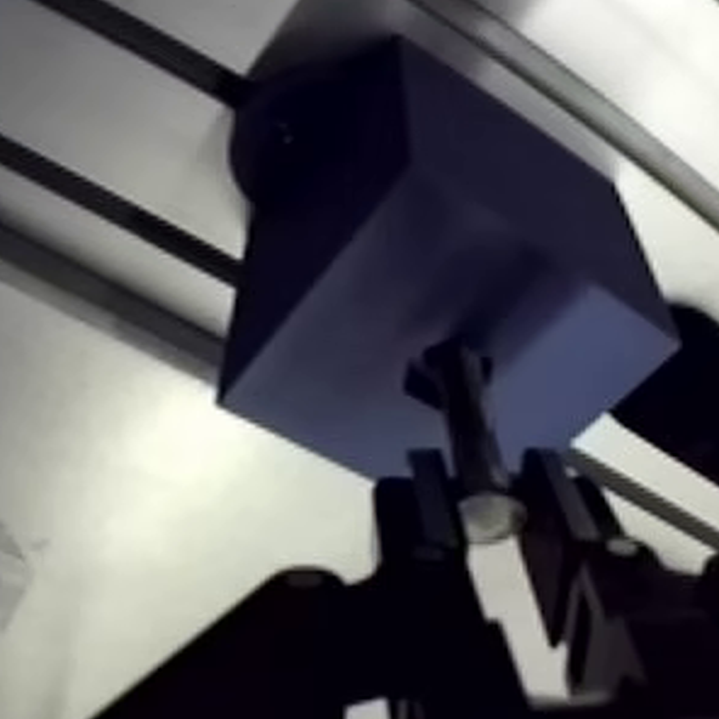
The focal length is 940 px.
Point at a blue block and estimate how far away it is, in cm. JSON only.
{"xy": [440, 231], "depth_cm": 17.7}
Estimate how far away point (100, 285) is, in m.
0.27
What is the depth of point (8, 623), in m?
0.38
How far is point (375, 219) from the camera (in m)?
0.17
